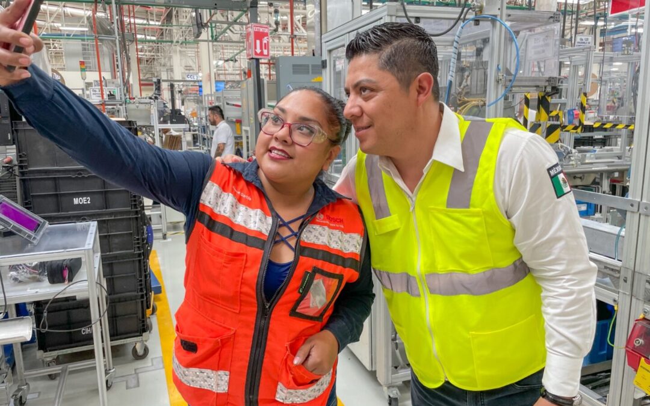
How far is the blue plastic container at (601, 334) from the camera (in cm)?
281.2
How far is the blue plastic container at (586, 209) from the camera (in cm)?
364.6
